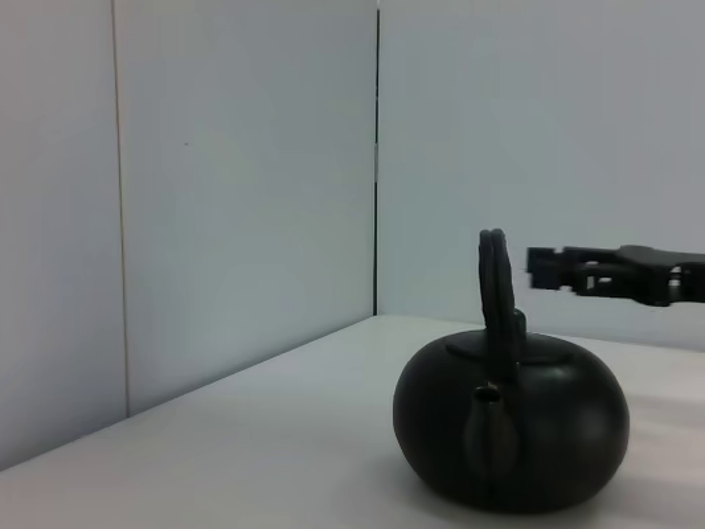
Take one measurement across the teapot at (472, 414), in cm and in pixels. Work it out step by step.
True span: about 11.4 cm
Edges: (410, 463), (566, 341)
Span in pixels = sqrt((566 - 410)^2 + (463 - 341)^2) = 198 px
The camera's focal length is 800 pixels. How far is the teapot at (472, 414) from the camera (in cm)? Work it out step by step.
Distance from the camera = focal length * true span / span in pixels = 800 * 11.4 / 198 = 46.1 cm
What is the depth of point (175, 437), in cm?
58.8
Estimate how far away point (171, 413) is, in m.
0.64
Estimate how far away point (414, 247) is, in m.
0.94
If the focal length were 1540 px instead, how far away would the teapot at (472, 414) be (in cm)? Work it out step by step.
Distance from the camera = focal length * true span / span in pixels = 1540 * 11.4 / 198 = 88.7 cm
